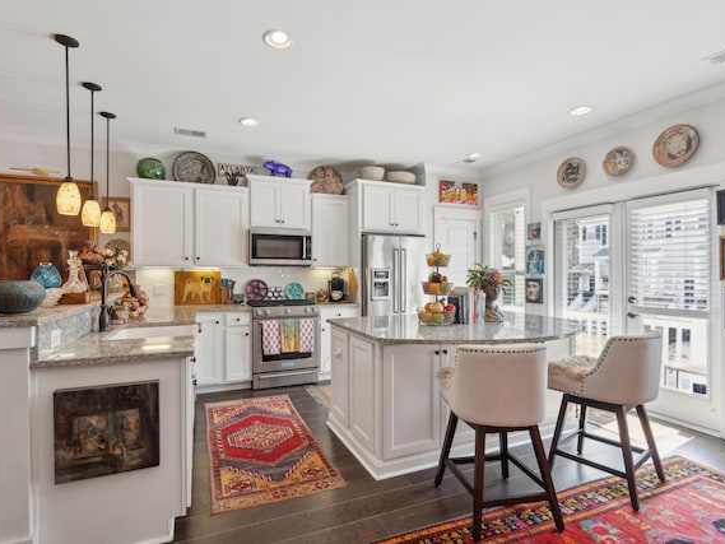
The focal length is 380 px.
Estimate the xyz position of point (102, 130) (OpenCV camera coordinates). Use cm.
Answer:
(-259, -141, 377)

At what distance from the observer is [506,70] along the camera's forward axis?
276 cm

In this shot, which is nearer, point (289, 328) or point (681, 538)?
point (681, 538)

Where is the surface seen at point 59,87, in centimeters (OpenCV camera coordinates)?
(-233, -142, 289)

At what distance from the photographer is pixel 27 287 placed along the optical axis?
173 cm

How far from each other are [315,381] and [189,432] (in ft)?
8.36

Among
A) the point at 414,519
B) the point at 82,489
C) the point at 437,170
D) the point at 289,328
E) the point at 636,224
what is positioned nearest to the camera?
the point at 82,489

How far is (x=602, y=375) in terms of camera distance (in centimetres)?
217

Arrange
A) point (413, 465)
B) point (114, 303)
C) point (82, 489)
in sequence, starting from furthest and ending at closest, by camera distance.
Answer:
1. point (114, 303)
2. point (413, 465)
3. point (82, 489)

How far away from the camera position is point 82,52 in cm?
243

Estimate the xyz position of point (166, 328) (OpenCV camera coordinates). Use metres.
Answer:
(-1.54, 0.44, 2.97)

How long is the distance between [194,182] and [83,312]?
2.47 m

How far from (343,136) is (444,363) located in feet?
8.75

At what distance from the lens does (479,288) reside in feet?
10.3

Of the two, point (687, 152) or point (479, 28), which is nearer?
point (479, 28)

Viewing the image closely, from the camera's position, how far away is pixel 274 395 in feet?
13.4

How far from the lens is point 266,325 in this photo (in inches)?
168

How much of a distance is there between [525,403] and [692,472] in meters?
1.58

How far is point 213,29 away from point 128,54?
2.24 feet

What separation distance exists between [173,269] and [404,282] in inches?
109

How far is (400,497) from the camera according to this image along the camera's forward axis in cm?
221

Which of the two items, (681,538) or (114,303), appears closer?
(681,538)

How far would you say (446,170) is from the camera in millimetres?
5329
